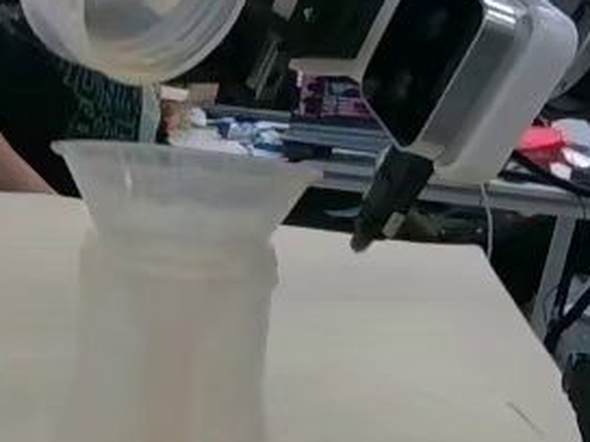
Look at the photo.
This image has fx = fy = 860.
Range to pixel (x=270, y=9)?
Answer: Estimated at 229 mm.
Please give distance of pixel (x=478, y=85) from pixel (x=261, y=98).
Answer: Roughly 58 mm.
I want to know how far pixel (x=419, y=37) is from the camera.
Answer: It's about 230 mm away.
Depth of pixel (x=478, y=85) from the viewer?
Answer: Roughly 220 mm.
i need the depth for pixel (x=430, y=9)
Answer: The depth is 225 mm.
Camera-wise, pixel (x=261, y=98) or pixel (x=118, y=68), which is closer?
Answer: That's pixel (x=118, y=68).
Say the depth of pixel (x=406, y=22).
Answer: Approximately 234 mm.
